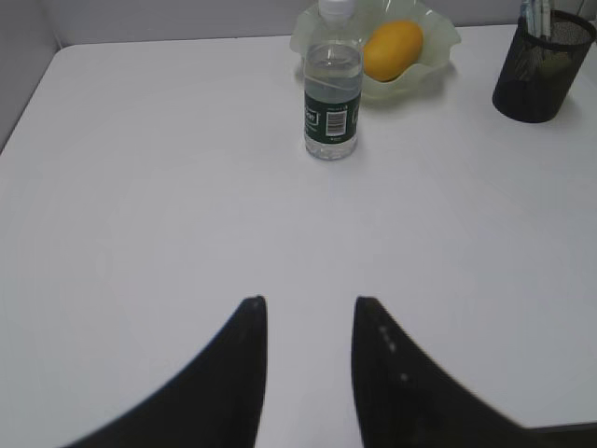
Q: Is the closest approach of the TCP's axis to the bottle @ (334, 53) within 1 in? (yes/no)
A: no
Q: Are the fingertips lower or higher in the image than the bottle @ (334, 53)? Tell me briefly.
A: In the image, the fingertips appear lower than the bottle @ (334, 53).
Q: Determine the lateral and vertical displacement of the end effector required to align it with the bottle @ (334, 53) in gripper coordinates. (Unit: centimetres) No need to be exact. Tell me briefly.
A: Go 3 cm to the right and 5 cm up.
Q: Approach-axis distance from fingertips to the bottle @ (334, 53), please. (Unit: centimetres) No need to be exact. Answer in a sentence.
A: Along where the gripper points, the separation between its tips and the bottle @ (334, 53) is 34 cm.
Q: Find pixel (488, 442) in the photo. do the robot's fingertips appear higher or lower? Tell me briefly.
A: In the photo, the robot's fingertips appear higher than pixel (488, 442).
